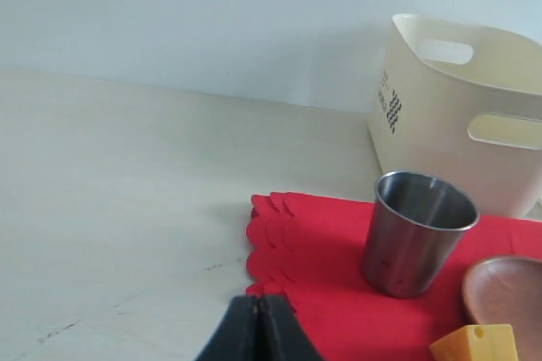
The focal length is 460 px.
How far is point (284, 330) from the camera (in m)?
0.096
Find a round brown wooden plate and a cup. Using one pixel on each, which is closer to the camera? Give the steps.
Round brown wooden plate: at (515, 290), depth ≈ 37.6 cm
Cup: at (398, 236), depth ≈ 32.7 cm
Comparison: 32.7 < 37.6
Closer: cup
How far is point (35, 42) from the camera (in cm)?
62.9
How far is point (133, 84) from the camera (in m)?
0.654
